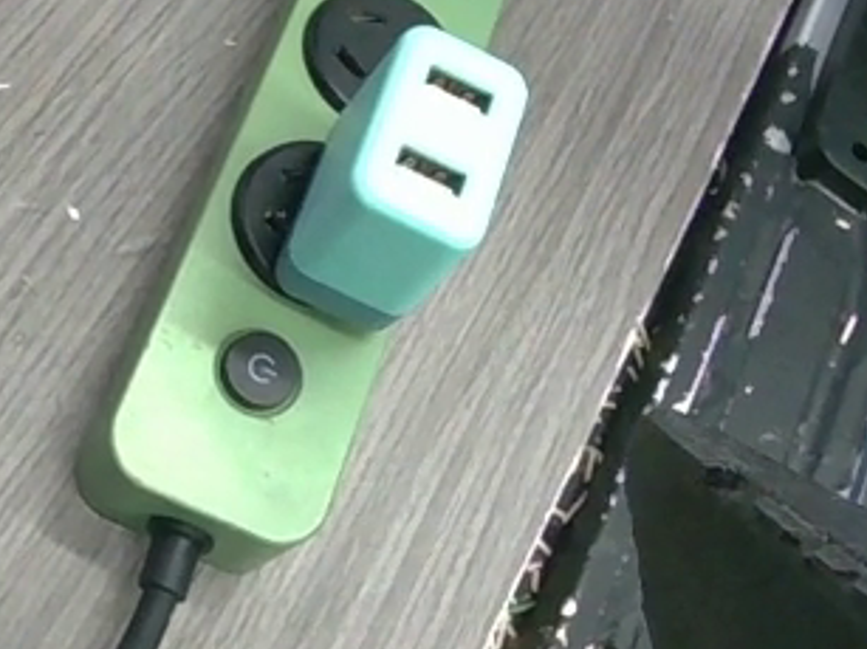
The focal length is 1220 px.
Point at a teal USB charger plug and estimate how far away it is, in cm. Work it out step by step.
Location: (413, 162)
Edges: (343, 323), (471, 46)
Size in pixels = sqrt((471 - 343)^2 + (323 - 46)^2) = 305 px
Physical size ≈ 5.7 cm
Depth = focal length * physical size / size in pixels = 1220 * 5.7 / 305 = 22.8 cm
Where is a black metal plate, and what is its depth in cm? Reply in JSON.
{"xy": [862, 156], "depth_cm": 34.2}
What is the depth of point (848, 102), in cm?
34.5
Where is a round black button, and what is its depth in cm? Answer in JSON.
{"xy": [255, 359], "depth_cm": 23.4}
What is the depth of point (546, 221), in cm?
30.6
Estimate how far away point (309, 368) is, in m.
0.239
